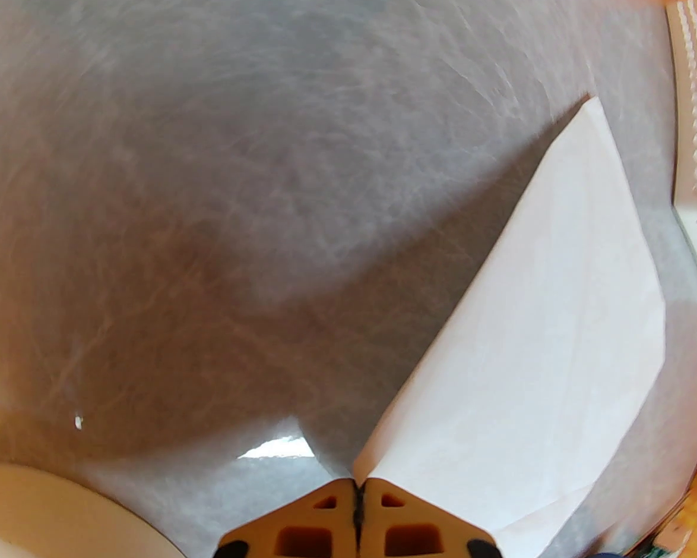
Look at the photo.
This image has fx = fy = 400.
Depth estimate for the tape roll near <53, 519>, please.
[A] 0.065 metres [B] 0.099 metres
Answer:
A
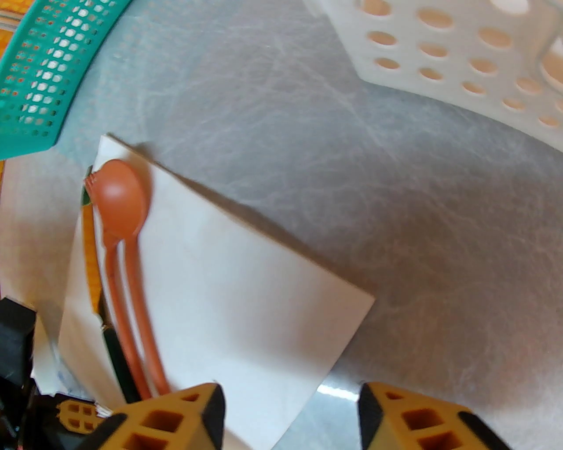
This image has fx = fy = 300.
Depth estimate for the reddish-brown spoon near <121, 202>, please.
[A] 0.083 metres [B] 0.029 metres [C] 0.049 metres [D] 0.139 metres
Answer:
D
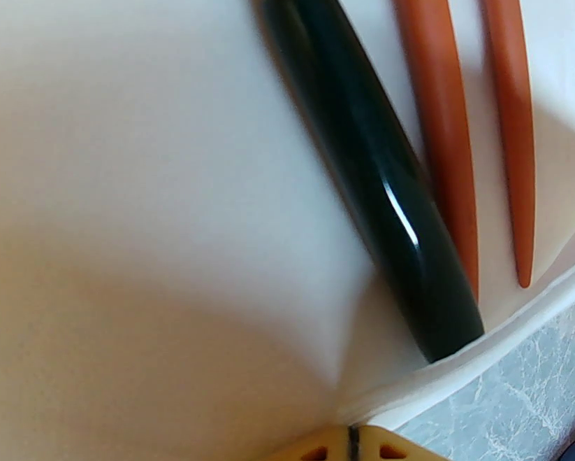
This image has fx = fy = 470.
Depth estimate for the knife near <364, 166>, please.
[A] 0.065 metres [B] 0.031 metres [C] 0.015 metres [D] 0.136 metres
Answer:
A
